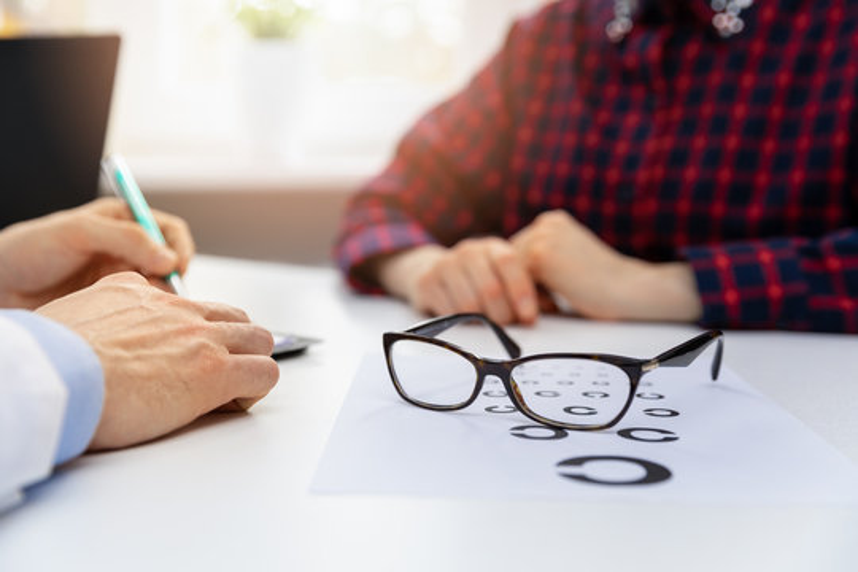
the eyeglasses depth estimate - 79.5 cm
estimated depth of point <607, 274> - 103.5 cm
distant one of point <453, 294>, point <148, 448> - point <453, 294>
